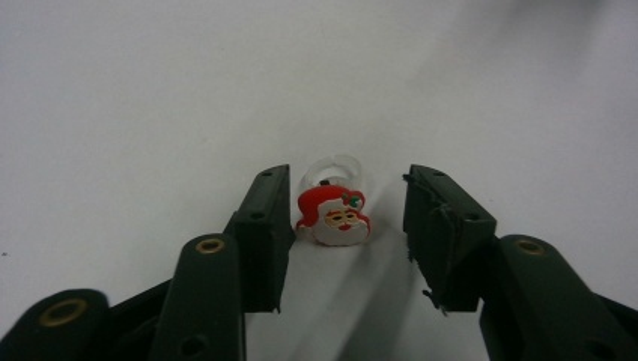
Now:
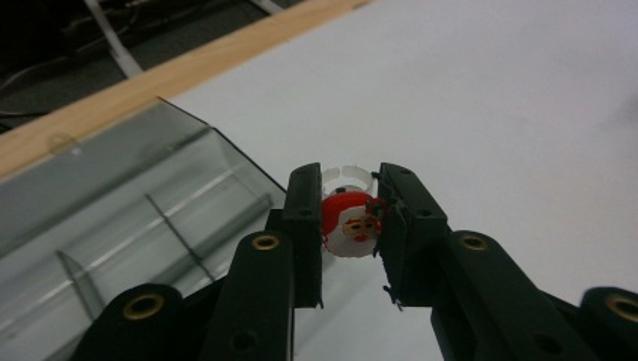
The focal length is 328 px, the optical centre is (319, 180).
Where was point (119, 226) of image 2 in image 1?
out of view
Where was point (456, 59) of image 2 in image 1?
out of view
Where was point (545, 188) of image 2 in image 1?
[242, 60]
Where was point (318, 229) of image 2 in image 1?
on the gripper
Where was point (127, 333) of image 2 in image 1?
on the gripper
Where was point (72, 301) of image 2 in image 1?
out of view
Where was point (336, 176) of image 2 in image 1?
moved
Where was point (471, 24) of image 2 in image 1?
out of view
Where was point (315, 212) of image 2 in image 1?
on the gripper
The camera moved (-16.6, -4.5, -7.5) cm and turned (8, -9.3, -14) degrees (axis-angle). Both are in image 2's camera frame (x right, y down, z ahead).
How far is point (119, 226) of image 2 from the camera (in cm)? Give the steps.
Match in image 1: out of view, so can't triangulate
Estimated depth: about 23.3 cm
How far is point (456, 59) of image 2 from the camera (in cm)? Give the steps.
Match in image 1: out of view, so can't triangulate
Estimated depth: about 34.1 cm
